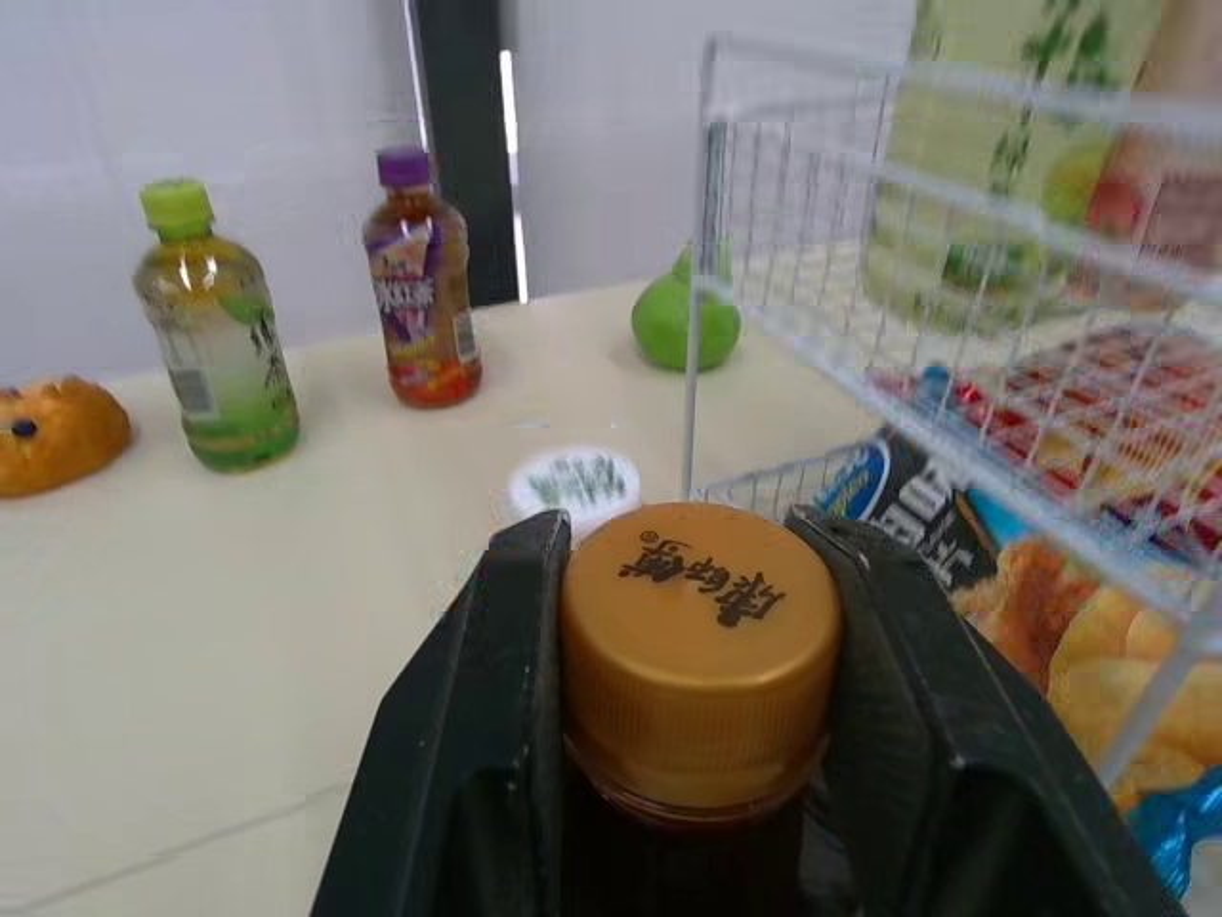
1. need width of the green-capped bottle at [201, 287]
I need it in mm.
57mm.
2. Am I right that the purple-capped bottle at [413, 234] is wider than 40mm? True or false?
True.
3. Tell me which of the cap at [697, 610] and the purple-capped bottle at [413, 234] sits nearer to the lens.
The cap.
